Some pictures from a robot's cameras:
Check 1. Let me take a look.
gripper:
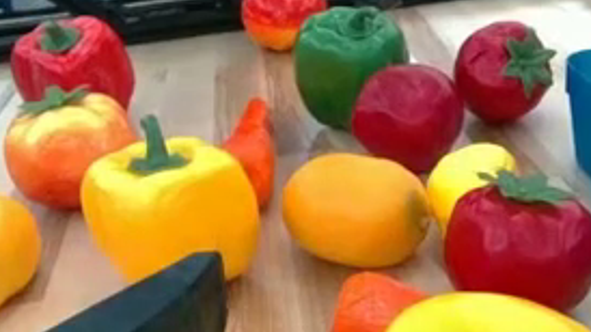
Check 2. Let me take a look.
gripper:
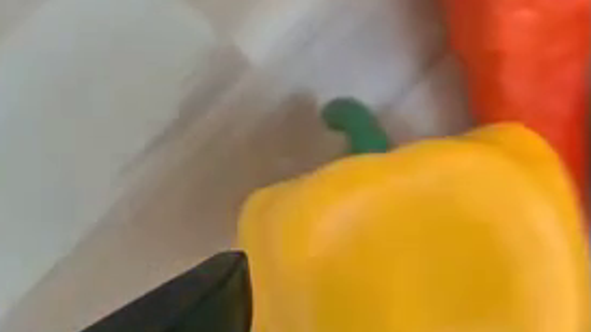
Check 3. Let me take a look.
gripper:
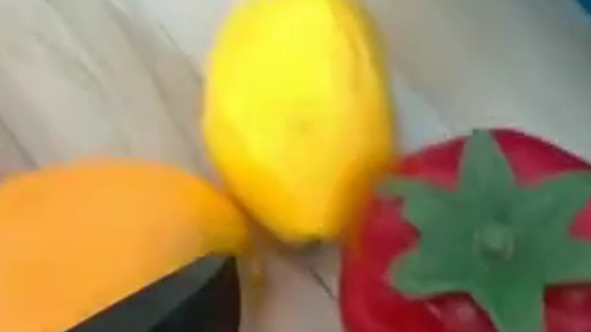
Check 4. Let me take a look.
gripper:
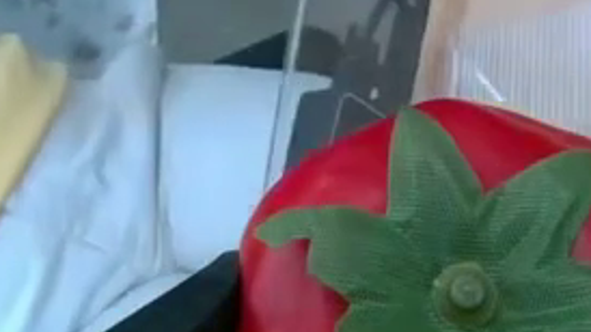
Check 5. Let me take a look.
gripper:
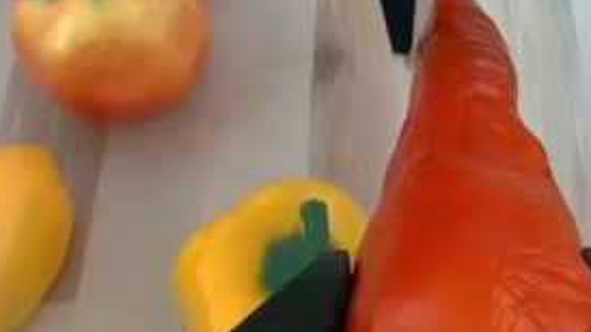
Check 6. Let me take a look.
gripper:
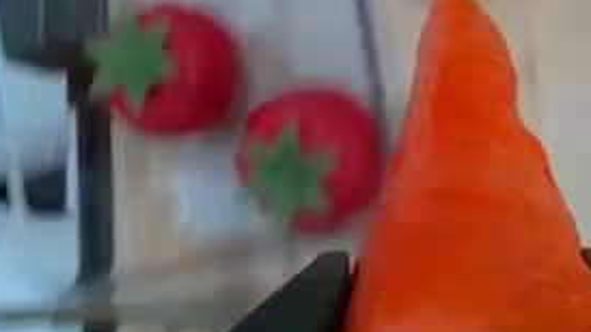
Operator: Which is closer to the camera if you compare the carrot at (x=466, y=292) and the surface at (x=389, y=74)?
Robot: carrot at (x=466, y=292)
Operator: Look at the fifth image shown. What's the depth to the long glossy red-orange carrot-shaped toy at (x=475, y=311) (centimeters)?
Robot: 8.3
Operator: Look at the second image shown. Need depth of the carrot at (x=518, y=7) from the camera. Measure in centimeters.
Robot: 16.4
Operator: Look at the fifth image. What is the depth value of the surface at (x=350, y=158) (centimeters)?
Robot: 31.0
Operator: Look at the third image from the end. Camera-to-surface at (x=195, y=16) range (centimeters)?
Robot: 198.9
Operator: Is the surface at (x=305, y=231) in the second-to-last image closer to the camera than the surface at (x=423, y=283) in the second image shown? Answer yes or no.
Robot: No.
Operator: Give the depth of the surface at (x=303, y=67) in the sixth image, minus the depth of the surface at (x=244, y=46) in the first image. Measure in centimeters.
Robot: -32.9
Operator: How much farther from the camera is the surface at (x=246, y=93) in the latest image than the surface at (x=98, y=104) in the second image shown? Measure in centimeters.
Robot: 20.2
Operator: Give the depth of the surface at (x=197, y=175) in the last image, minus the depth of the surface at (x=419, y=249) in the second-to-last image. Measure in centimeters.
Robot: 28.9
